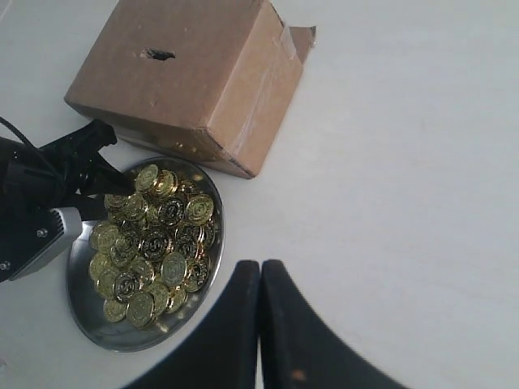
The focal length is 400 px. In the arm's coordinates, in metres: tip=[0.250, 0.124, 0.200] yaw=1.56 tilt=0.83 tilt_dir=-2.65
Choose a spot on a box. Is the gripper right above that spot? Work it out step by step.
Box: at (193, 80)
Spot straight below the gripper: (389, 311)
Error right in the picture ≈ -0.130 m
Error up in the picture ≈ 0.190 m
Picture right, in the arm's axes = (cos(yaw), sin(yaw)) = (cos(1.56), sin(1.56)) = (0.011, 1.000)
Picture up, in the arm's axes = (-sin(yaw), cos(yaw)) = (-1.000, 0.011)
Move = error right × picture right + error up × picture up = -0.130 × (0.011, 1.000) + 0.190 × (-1.000, 0.011) = (-0.191, -0.128) m
Goal = tip + move = (0.250, 0.124) + (-0.191, -0.128) = (0.059, -0.004) m
Length of the move = √((-0.191)² + (-0.128)²) = 0.230 m
Lined up (within 0.02 m)? 0.230 ≥ 0.02, so no
